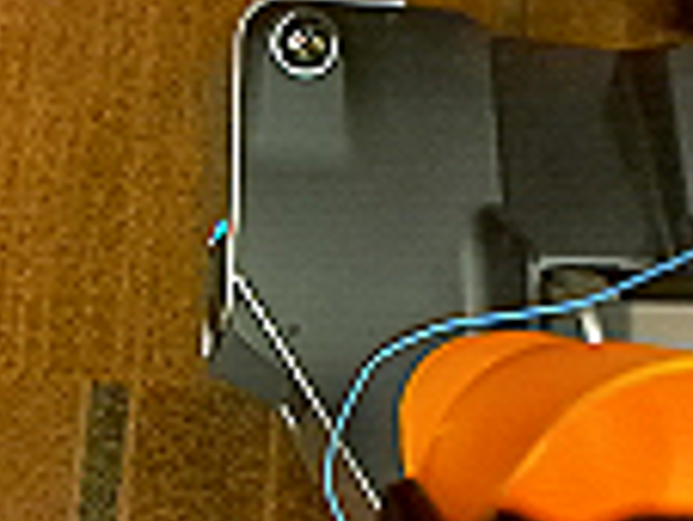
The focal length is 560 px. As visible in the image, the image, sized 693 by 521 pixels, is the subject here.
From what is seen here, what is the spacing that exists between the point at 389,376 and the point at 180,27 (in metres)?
0.546

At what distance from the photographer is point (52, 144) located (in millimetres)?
672

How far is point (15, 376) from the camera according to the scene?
645mm

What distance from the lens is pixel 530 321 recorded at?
0.435 m

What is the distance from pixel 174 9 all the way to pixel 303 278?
1.573 feet

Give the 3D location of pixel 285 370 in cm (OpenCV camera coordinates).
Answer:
(-4.7, 8.4, 42.1)

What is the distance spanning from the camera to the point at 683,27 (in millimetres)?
914

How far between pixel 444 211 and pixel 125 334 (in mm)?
426

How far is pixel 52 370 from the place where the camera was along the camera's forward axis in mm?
654

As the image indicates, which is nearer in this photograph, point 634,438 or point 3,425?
point 634,438

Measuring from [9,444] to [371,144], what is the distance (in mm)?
549

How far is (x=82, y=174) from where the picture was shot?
677mm

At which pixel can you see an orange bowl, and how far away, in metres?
(616, 438), 0.176 metres

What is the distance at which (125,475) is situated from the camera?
66.5cm

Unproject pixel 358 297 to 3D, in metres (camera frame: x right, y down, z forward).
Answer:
(0.009, 0.030, 0.450)

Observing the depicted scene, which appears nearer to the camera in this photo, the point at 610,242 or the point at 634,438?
the point at 634,438

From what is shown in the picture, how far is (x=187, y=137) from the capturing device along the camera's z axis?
0.708 metres

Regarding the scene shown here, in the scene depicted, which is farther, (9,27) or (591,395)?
(9,27)
